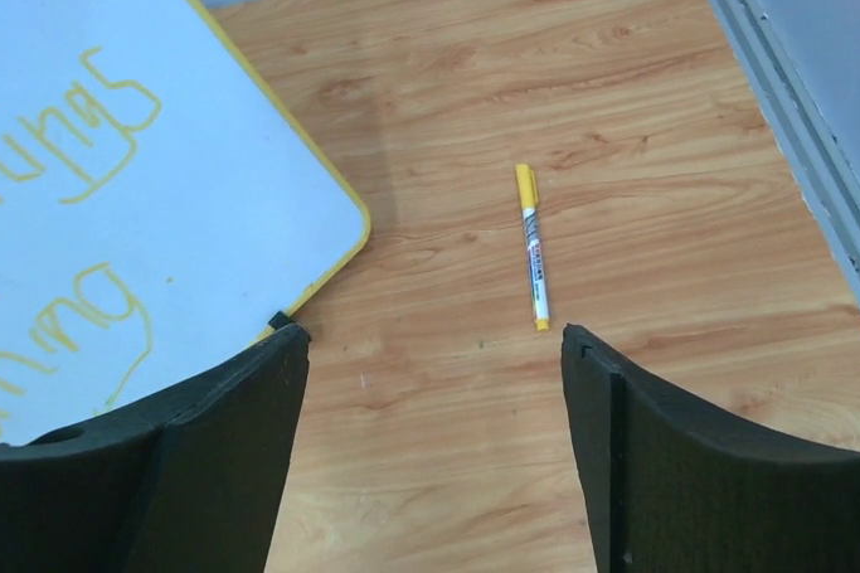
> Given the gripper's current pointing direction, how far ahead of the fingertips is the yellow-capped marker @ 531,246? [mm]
200 millimeters
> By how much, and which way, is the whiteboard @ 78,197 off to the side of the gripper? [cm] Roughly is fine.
Left: 22 centimeters
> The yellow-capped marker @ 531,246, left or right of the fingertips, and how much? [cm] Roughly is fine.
Right: 6 centimeters
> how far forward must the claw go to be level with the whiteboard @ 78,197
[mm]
153 millimeters
